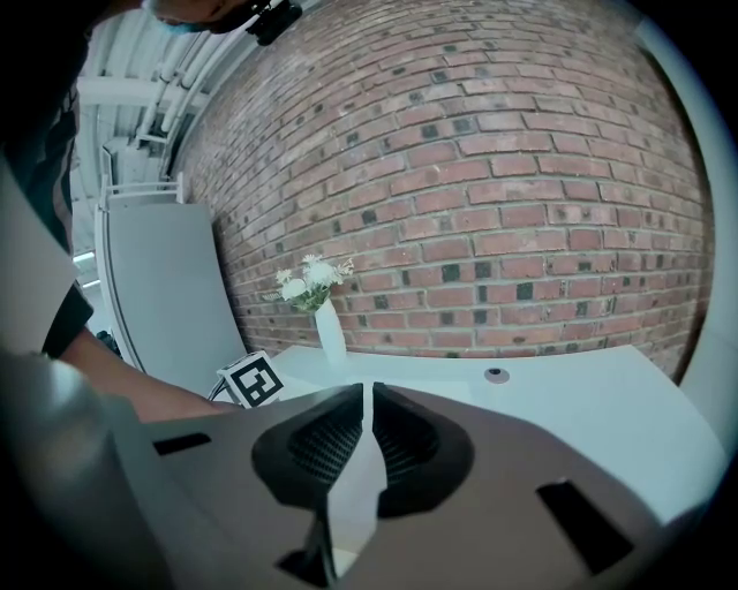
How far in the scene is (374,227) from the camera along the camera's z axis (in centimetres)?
43.2

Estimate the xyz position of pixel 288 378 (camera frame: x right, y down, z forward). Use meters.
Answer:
(-0.220, 0.221, 0.428)

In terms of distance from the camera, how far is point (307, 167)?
1.467 feet

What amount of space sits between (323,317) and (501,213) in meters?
0.516

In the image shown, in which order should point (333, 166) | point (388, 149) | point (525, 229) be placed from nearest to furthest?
point (525, 229) → point (388, 149) → point (333, 166)

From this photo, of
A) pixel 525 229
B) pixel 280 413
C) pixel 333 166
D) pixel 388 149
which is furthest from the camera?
pixel 333 166

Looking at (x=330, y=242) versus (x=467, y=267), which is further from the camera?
(x=330, y=242)

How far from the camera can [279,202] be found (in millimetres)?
522

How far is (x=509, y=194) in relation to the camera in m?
0.287

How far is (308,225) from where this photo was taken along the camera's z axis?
0.505m

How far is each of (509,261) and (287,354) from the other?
2.501ft

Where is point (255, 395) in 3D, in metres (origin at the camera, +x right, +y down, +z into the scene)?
(-0.136, 0.117, 0.171)

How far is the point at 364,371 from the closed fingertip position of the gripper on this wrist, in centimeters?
38.3

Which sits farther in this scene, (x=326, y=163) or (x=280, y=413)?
(x=326, y=163)

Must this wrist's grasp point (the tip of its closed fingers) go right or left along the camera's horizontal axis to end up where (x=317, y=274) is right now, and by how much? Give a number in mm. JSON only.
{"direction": "left", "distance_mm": 121}

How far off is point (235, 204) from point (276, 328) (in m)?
0.602

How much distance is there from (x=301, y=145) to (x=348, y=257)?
40.7cm

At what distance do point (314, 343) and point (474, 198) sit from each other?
26.67 inches

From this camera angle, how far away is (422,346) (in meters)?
0.470

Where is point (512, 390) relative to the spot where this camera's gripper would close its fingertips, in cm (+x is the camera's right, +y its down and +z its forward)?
(30.0, 13.6, 16.6)

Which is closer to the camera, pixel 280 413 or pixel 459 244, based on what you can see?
pixel 280 413

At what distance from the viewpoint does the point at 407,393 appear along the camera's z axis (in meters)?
0.094

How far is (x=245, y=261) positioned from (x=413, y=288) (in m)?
0.735

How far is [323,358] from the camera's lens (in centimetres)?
55.8

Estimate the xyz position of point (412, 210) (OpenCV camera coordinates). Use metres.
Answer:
(0.102, -0.209, 0.383)

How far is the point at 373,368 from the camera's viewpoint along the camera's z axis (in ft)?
1.542

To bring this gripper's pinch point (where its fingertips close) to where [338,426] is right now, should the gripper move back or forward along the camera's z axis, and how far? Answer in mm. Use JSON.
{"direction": "back", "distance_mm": 27}
